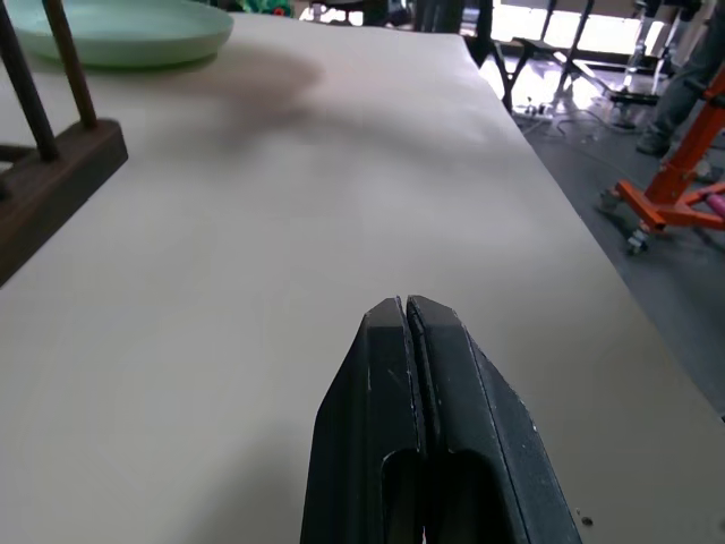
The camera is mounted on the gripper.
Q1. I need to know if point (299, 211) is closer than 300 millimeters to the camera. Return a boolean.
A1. True

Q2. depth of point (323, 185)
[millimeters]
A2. 245 millimeters.

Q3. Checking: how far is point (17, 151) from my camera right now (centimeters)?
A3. 22.4 centimeters.

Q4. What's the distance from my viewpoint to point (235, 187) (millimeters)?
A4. 234 millimeters.

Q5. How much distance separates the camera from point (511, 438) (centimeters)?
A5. 6.2 centimeters.

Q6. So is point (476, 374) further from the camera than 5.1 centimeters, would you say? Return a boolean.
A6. True

